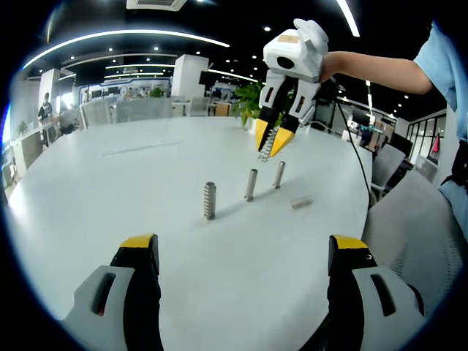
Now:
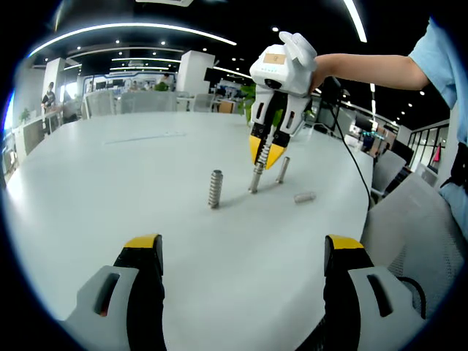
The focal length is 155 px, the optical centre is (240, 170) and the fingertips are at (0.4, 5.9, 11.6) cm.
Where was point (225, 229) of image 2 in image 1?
[222, 241]
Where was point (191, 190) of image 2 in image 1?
[186, 201]
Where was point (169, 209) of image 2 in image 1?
[165, 221]
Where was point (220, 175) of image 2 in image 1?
[213, 187]
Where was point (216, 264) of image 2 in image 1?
[214, 276]
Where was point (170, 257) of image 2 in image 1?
[168, 269]
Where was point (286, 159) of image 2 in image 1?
[282, 164]
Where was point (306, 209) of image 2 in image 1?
[303, 214]
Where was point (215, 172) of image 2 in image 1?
[208, 184]
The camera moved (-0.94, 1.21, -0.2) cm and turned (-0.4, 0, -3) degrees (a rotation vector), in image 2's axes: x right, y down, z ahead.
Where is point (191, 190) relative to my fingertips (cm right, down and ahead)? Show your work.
In image 1: (186, 201)
Lens distortion: small
Corrected for the turn = (186, 201) rotated by (0.4, 0, 3) degrees = (185, 197)
Disparity in y = 197 - 190 = 7 px, too small to triangulate
Estimated depth: about 24.5 cm
Right of the camera: about -8.0 cm
Down from the camera: about 3.3 cm
Offset = (right, down, depth) - fingertips = (-8.0, 3.3, 24.5) - (0.4, 5.9, 11.6) = (-8.4, -2.6, 12.9) cm
Would the fingertips close on that exact spot? no
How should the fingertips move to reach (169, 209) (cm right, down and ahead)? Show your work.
In image 1: (165, 221)
Lens distortion: too large to triangulate
Estimated depth: about 19.5 cm
Right of the camera: about -9.9 cm
Down from the camera: about 5.4 cm
Offset = (right, down, depth) - fingertips = (-9.9, 5.4, 19.5) - (0.4, 5.9, 11.6) = (-10.3, -0.5, 7.9) cm
Would the fingertips close on that exact spot? no
